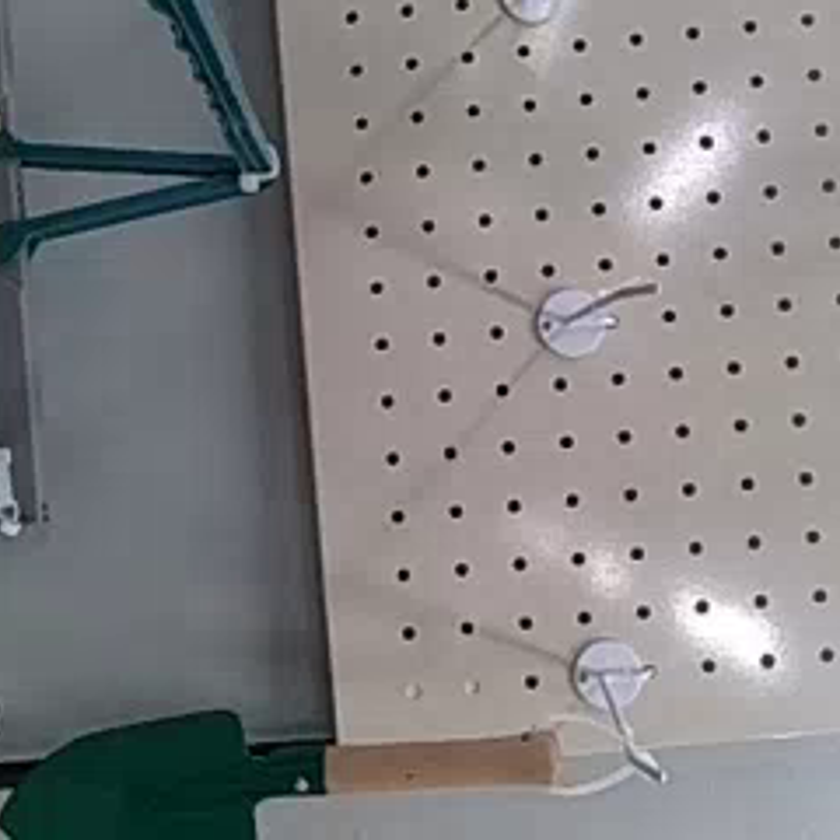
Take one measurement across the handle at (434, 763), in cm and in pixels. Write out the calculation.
Real span ~ 8.7 cm
Endpoints: (326, 768), (557, 758)
Span in pixels = sqrt((557 - 326)**2 + (768 - 758)**2) = 231 px
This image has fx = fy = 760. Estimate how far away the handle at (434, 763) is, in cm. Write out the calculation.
Distance = focal length * real span / span in pixels = 760 * 8.7 / 231 = 28.6 cm
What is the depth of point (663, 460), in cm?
37.6
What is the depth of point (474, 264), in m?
0.385
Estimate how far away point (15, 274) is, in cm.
31.8
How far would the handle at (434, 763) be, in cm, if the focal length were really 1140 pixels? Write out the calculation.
Distance = focal length * real span / span in pixels = 1140 * 8.7 / 231 = 42.9 cm
